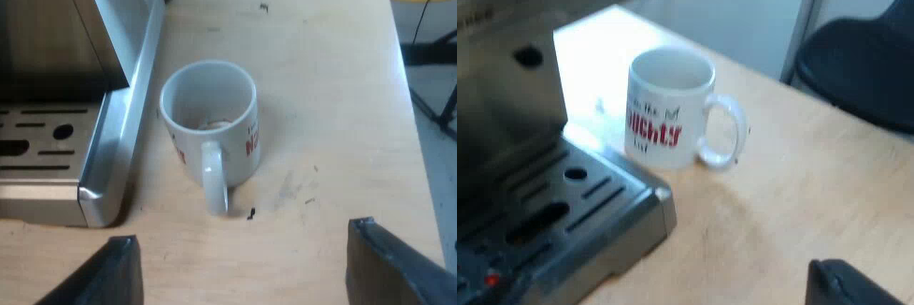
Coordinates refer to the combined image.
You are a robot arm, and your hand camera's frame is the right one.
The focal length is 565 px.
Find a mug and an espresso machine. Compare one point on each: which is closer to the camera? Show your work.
Mug: at (672, 107), depth ≈ 49.9 cm
Espresso machine: at (471, 177), depth ≈ 44.2 cm
Compare the depths: 44.2 < 49.9
Closer to the camera: espresso machine
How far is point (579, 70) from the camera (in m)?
0.670
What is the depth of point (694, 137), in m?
0.534
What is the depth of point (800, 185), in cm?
55.8
